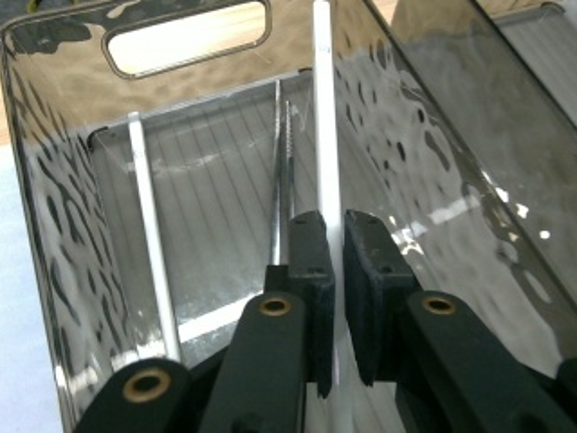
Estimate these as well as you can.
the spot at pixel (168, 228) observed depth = 0.208 metres
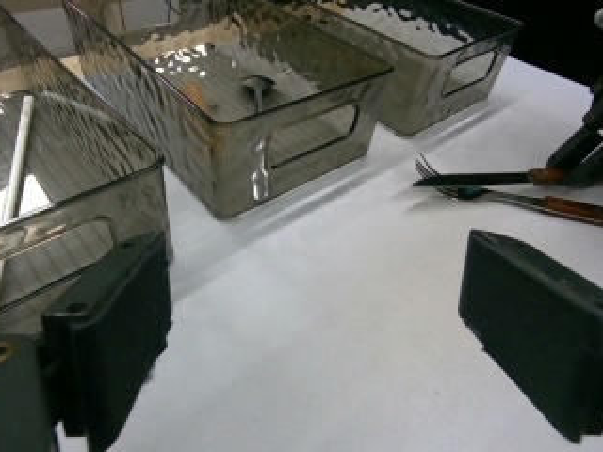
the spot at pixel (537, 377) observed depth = 0.078 metres
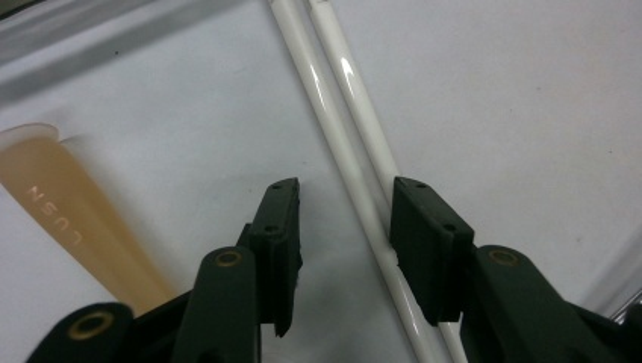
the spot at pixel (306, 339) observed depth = 0.109 metres
